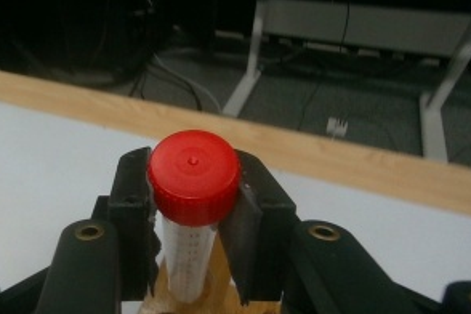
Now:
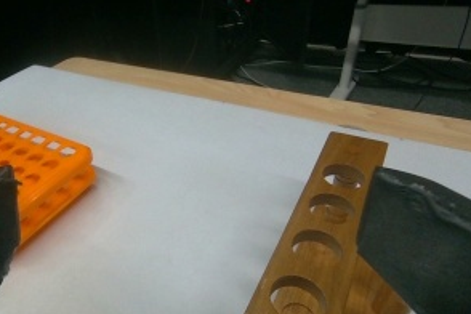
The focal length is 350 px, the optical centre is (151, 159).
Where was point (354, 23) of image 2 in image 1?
[257, 15]
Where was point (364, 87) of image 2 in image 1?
[269, 76]
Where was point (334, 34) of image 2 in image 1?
[241, 21]
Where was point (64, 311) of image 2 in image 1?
out of view
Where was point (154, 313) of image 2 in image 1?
out of view
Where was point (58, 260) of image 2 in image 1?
out of view
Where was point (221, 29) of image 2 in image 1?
[132, 17]
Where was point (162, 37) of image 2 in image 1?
[68, 25]
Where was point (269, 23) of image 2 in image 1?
[180, 10]
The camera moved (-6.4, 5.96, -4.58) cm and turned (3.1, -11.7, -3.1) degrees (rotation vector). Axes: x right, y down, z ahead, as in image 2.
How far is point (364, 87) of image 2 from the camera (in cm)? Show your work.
Match in image 1: (269, 76)
Lens distortion: small
Without the rotation = (269, 76) rotated by (-3.1, 11.7, 3.1) degrees = (358, 98)
Parallax in y = 98 - 87 = 11 px
Pixels from centre = 98 - 159 = -61 px
Depth = (focal length * move down - pixels from centre * move ahead) / parallax = (350 * 5.96 - (-61) * (-4.58)) / 11 = (2086 - 279.38) / 11 = 1806.62 / 11 = 164.2 cm
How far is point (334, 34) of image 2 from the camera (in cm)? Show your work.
Match in image 1: (241, 21)
Lens distortion: small
Without the rotation = (241, 21) rotated by (-3.1, 11.7, 3.1) degrees = (327, 40)
Parallax in x = 327 - 334 = -7 px, too small to triangulate
Estimated depth: about 191.6 cm
